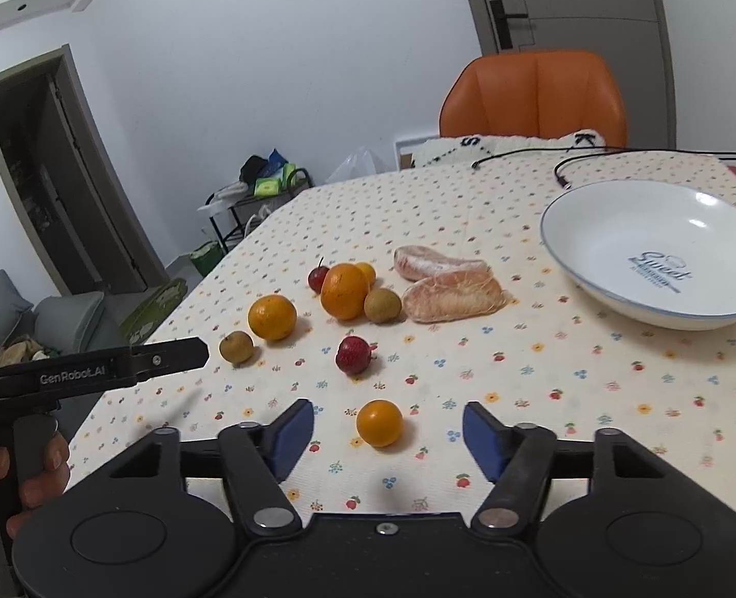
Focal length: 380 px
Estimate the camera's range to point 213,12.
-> 5 ft
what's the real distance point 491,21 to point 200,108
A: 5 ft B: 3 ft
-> A: 5 ft
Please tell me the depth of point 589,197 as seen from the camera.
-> 1 ft
